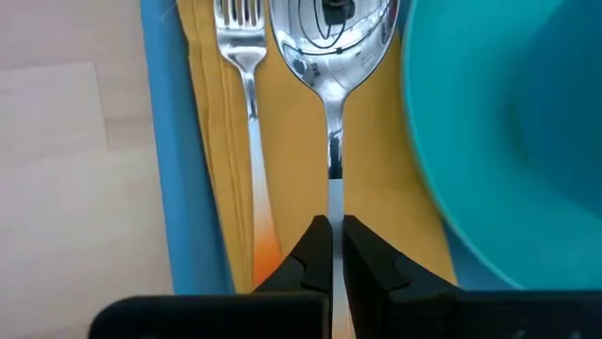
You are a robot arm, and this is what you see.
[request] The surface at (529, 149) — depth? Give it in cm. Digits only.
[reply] 18.9
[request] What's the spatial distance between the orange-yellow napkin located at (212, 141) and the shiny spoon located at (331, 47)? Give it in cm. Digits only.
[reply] 8.2
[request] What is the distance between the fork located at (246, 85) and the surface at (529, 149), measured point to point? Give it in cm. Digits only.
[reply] 17.6
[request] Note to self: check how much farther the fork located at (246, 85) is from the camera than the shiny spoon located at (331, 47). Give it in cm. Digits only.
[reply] 5.8
